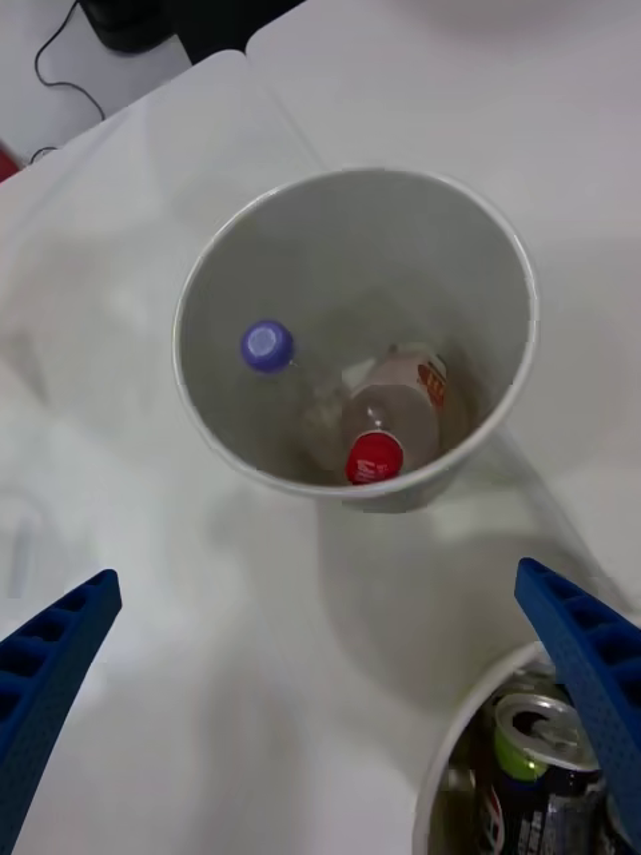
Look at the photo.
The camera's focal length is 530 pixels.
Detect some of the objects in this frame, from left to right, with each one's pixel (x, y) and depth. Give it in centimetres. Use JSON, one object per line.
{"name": "white paper bucket", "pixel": [357, 263], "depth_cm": 39.0}
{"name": "black soda can", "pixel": [542, 792], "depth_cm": 23.3}

